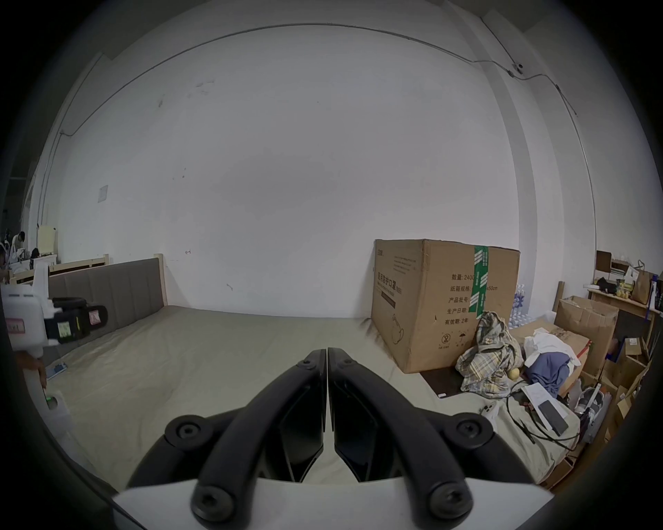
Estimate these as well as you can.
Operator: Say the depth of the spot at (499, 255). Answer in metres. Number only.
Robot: 0.594
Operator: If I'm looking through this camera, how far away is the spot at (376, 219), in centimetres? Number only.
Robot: 116.2
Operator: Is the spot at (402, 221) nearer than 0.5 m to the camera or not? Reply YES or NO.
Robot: NO.
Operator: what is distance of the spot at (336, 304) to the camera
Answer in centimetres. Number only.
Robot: 121.8
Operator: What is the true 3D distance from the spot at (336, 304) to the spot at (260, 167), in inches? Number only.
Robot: 39.4
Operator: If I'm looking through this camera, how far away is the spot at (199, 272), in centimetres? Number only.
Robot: 115.0
